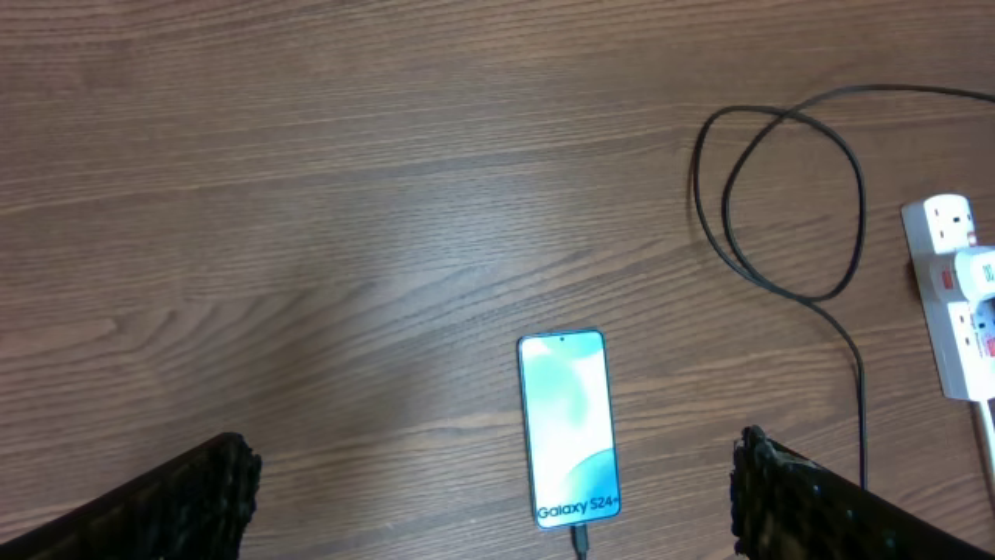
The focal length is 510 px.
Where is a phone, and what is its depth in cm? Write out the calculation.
Pixel: (562, 357)
Opposite edges: (560, 333), (578, 522)
Apparent span = √((578 - 560)² + (522 - 333)²) = 190 px
True span ≈ 15.6 cm
Depth = focal length · true span / apparent span = 510 · 15.6 / 190 = 41.9 cm
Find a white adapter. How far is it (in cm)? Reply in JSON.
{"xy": [955, 273], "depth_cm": 47.0}
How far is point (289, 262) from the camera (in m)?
0.394
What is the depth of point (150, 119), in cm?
38.2
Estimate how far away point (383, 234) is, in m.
0.411
